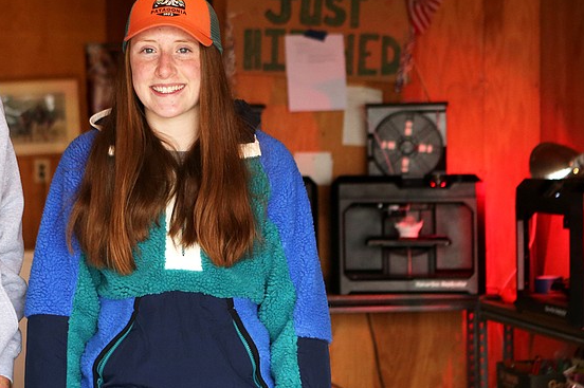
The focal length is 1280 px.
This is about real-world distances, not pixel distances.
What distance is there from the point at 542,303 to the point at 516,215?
0.35 m

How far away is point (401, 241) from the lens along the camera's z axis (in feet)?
15.0

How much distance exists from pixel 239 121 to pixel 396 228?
7.87 feet

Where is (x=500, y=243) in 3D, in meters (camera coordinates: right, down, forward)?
(0.82, 0.20, 5.10)

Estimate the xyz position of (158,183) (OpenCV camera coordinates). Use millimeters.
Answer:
(-231, -18, 2191)

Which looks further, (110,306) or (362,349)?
(362,349)

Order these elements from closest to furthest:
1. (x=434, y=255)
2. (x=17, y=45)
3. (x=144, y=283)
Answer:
1. (x=144, y=283)
2. (x=434, y=255)
3. (x=17, y=45)

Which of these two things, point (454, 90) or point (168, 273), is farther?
point (454, 90)

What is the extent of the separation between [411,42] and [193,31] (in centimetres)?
298

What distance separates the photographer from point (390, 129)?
191 inches

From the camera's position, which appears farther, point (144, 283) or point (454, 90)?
point (454, 90)

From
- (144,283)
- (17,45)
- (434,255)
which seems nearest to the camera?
(144,283)

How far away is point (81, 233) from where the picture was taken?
214 cm

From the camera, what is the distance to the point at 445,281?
459cm

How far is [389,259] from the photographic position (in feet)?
15.1

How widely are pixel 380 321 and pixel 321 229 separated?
466 millimetres

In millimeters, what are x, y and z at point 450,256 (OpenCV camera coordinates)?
(565, 223, 4613)

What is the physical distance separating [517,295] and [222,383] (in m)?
2.25

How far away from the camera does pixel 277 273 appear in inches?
86.6

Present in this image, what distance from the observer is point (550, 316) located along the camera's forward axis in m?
3.97

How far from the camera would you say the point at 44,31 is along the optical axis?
7162 millimetres

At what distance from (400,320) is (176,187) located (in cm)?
301

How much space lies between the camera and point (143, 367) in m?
2.09
